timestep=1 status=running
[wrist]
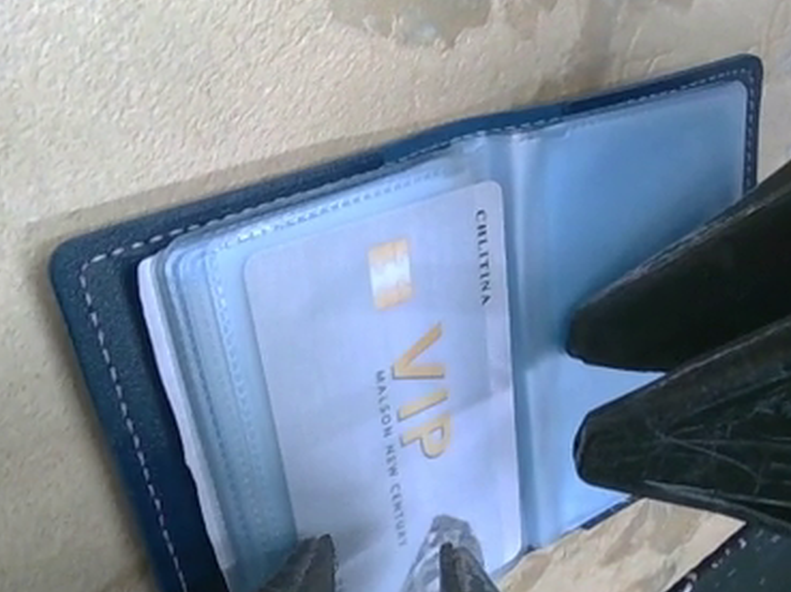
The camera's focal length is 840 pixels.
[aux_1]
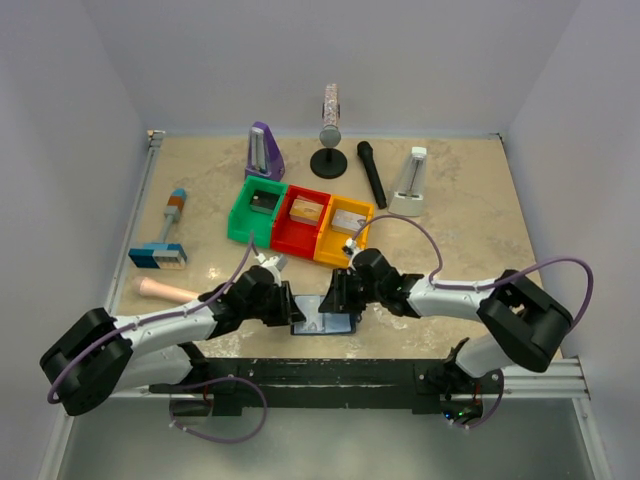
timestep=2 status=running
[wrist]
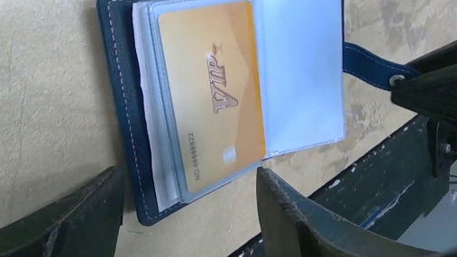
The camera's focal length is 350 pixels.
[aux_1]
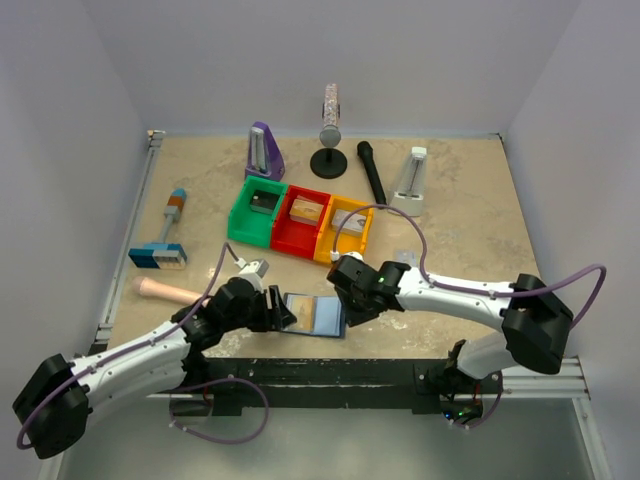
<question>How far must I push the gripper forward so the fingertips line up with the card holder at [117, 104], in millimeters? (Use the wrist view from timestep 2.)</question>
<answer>21 millimetres</answer>
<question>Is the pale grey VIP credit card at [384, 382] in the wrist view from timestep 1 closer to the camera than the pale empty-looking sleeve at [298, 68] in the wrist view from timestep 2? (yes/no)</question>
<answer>yes</answer>
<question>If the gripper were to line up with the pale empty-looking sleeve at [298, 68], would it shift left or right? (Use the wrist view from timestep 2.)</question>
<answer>right</answer>
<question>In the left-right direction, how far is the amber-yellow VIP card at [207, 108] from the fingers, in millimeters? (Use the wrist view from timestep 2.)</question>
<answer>8 millimetres right</answer>
